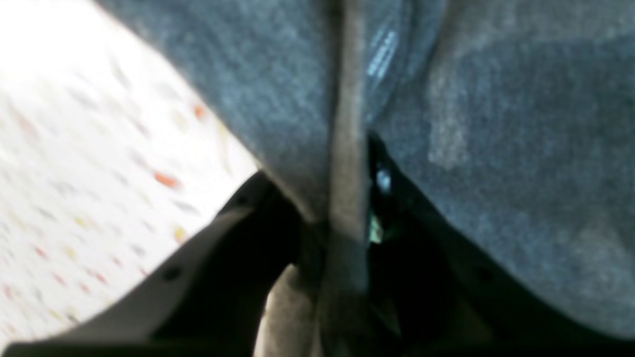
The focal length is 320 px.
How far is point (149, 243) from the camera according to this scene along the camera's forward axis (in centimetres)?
21.8

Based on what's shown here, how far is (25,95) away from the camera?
21.3 cm

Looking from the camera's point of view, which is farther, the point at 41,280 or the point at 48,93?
the point at 41,280

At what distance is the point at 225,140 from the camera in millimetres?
166

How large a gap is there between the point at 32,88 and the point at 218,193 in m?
0.147

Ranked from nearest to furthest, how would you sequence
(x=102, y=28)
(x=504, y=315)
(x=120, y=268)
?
(x=504, y=315) → (x=102, y=28) → (x=120, y=268)

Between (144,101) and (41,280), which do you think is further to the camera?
(41,280)

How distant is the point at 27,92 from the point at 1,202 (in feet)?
0.393

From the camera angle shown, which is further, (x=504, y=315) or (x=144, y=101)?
(x=144, y=101)

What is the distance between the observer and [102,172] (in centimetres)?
21.2

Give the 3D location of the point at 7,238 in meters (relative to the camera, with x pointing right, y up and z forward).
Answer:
(-0.272, -0.053, 0.289)

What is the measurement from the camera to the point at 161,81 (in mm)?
167

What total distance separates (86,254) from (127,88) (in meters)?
0.151

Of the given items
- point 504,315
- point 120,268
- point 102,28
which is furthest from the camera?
point 120,268

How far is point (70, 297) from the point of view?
0.939 ft

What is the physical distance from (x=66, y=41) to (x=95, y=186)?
9.2 centimetres

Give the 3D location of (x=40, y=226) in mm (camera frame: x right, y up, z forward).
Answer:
(-221, -38, 262)

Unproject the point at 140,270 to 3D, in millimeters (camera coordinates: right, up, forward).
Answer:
(-126, -66, 234)

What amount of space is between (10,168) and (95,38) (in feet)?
0.497

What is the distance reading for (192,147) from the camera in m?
0.176

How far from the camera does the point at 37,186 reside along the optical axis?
245 mm

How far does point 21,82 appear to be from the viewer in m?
0.209

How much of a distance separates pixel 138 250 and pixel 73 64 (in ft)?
0.407
